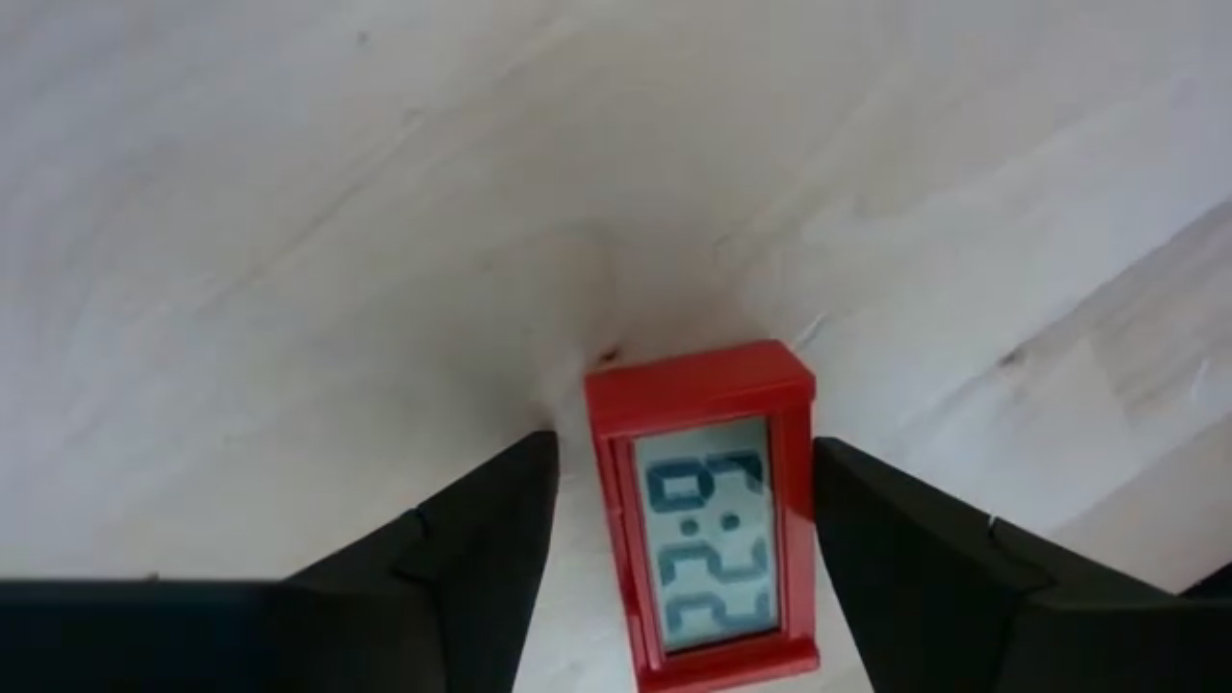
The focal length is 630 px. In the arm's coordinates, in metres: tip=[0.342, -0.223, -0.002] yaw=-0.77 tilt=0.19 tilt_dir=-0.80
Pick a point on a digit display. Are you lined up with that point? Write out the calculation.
Digit display: at (703, 464)
Spot straight below the gripper: (679, 461)
Error right in the image ≈ 0.001 m
Error up in the image ≈ 0.005 m
Image right, in the arm's axes = (cos(yaw), sin(yaw)) = (cos(-0.77), sin(-0.77)) = (0.718, -0.696)
Image up, in the arm's axes = (-sin(yaw), cos(yaw)) = (0.696, 0.718)
Move = error right × image right + error up × image up = 0.001 × (0.718, -0.696) + 0.005 × (0.696, 0.718) = (0.004, 0.003) m
Goal = tip + move = (0.342, -0.223) + (0.004, 0.003) = (0.346, -0.220) m
Length of the move = √(0.004² + 0.003²) = 0.005 m
Lined up (within 0.02 m)? 0.005 < 0.02, so yes
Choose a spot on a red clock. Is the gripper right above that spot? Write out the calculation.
Red clock: at (699, 416)
Spot straight below the gripper: (679, 461)
Error right in the image ≈ -0.001 m
Error up in the image ≈ 0.014 m
Image right, in the arm's axes = (cos(yaw), sin(yaw)) = (cos(-0.77), sin(-0.77)) = (0.718, -0.696)
Image up, in the arm's axes = (-sin(yaw), cos(yaw)) = (0.696, 0.718)
Move = error right × image right + error up × image up = -0.001 × (0.718, -0.696) + 0.014 × (0.696, 0.718) = (0.009, 0.011) m
Goal = tip + move = (0.342, -0.223) + (0.009, 0.011) = (0.351, -0.212) m
Length of the move = √(0.009² + 0.011²) = 0.014 m
Lined up (within 0.02 m)? 0.014 < 0.02, so yes
